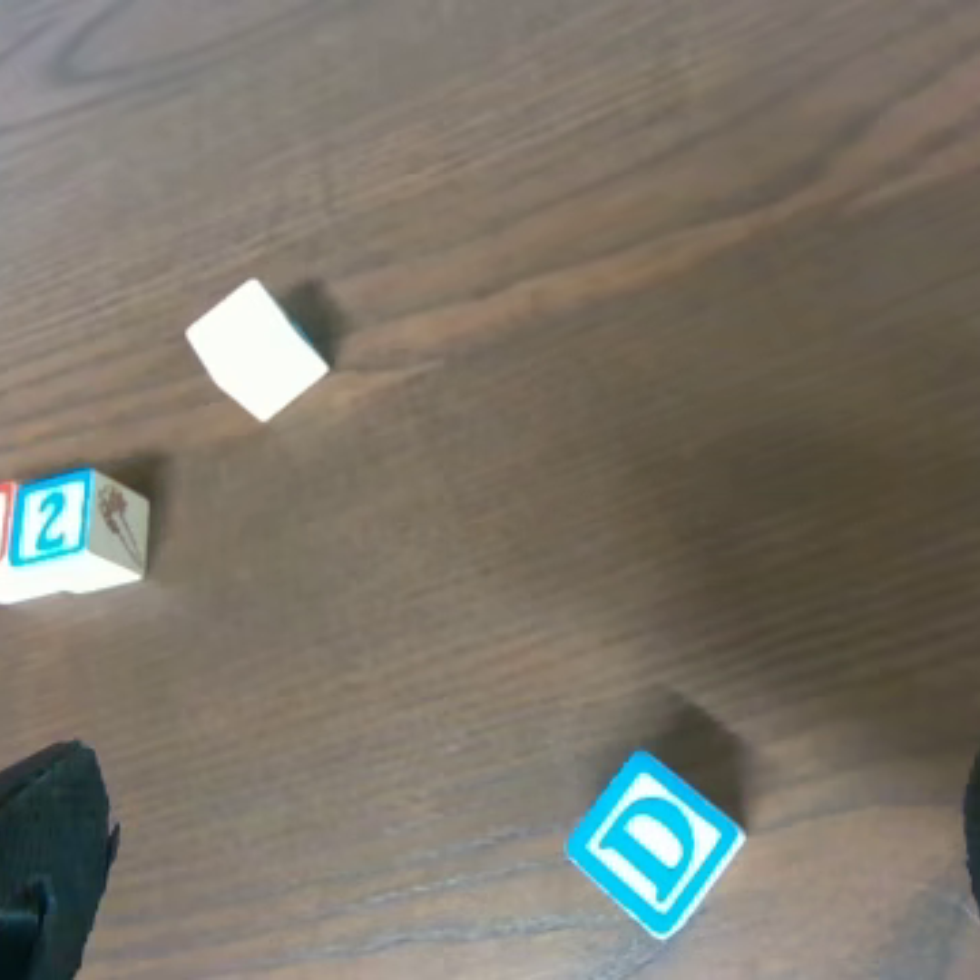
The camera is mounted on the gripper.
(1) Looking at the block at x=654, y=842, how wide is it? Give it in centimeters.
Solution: 3.0 cm
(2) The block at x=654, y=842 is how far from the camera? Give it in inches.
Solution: 7.8 in
